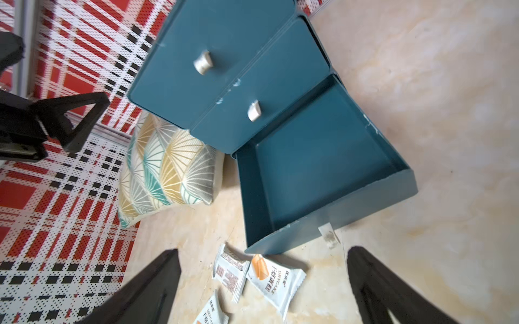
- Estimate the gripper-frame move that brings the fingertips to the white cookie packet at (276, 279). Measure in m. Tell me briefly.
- It needs 0.019m right, 0.143m down and 0.081m forward.
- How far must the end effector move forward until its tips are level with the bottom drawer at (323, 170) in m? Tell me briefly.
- About 0.163m.
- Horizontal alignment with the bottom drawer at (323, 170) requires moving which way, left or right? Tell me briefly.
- Right, no doubt.
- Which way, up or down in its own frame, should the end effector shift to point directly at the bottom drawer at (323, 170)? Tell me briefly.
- The gripper should go down.
